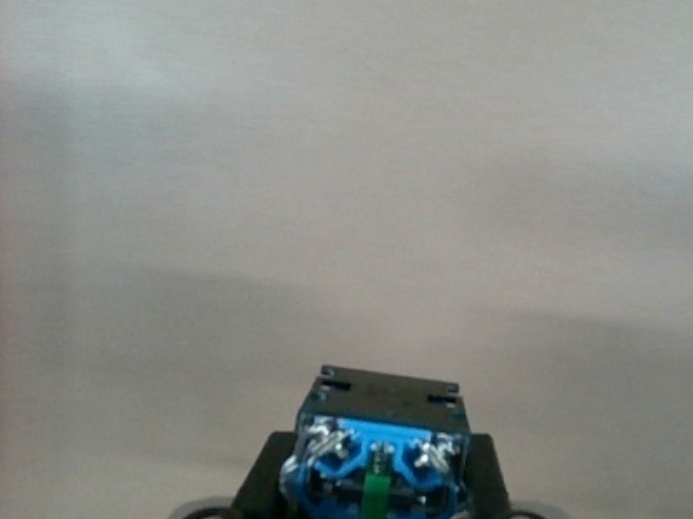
### How far into the scene is the spot at (541, 28), counting from the camera? Report lengths in cm.
23.9 centimetres.

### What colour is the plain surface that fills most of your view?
It is a light greyish beige.

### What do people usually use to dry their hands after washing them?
A towel

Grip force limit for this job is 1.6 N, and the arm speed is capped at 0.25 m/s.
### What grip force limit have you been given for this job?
My grip force limit is 1.6 N.

### what depth is the spot at (120, 66) at
Report lengths in cm.
26.3 centimetres.

### distance camera the point at (379, 479)
Report lengths in cm.
12.7 centimetres.

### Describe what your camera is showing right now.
I see a plain, softly shadowed surface with a black and blue device that has metal parts and a green strip at the bottom of the view.

